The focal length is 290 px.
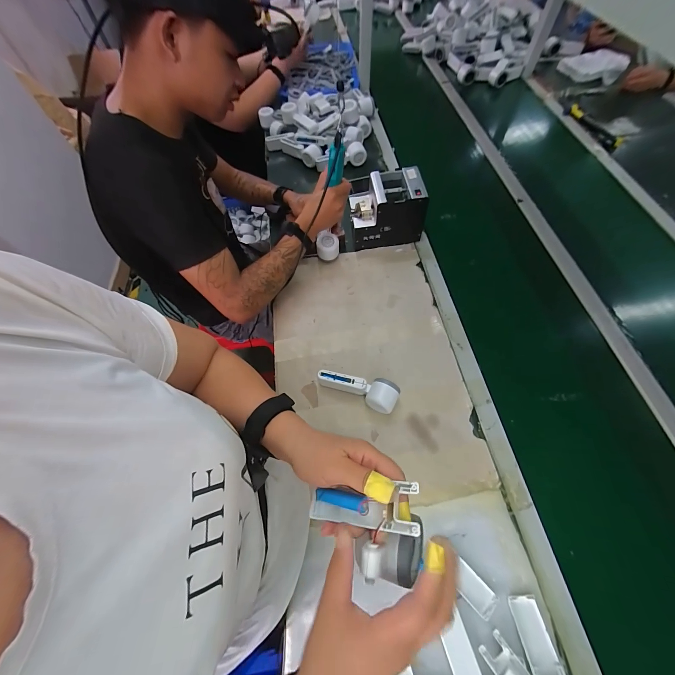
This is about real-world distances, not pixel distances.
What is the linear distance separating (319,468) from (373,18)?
7.015ft

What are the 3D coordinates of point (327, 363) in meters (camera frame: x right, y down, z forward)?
(-0.022, 0.059, 0.666)

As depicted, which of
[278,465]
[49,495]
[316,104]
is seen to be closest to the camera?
[49,495]

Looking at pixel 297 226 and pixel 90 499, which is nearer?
pixel 90 499

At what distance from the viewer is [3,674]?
123 millimetres

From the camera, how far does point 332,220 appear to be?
0.685 m

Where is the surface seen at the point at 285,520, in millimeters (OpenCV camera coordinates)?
(-68, 243, 389)

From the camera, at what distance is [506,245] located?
733 mm

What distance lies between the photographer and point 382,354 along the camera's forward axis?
663 millimetres

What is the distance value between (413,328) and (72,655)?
641 millimetres

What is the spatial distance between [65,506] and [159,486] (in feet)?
0.159

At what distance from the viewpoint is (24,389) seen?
163 mm

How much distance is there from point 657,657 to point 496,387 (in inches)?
21.13

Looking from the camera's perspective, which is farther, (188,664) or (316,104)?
(316,104)

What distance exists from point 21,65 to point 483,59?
2.310 m

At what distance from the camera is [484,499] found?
1.699 feet

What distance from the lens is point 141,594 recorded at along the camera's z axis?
17.5 centimetres

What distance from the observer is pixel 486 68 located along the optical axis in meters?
1.086

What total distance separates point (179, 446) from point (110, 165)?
1.906ft

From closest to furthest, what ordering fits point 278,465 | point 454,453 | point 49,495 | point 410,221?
point 49,495, point 278,465, point 454,453, point 410,221

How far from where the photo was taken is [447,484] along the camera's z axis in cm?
53.5

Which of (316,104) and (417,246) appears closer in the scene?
(417,246)

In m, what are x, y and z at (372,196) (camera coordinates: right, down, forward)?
(0.088, -0.362, 0.749)
